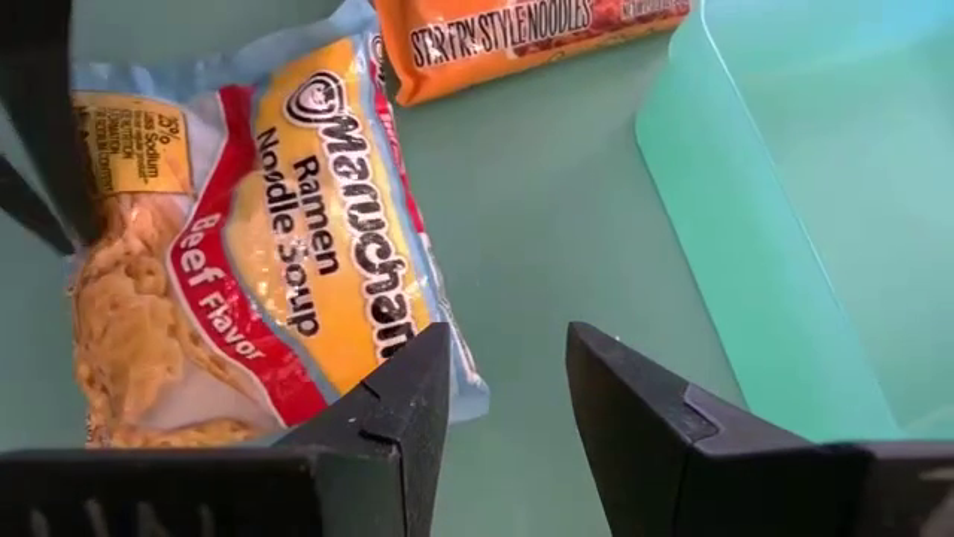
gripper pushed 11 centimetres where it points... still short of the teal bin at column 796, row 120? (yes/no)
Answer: Yes.
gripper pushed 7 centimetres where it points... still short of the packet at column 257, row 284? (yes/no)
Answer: No.
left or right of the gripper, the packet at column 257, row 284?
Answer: Left.
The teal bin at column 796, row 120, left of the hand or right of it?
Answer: Right.
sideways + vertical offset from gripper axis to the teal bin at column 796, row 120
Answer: Right by 14.3 centimetres; up by 4.1 centimetres.
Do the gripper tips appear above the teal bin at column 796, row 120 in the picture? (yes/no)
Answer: No.
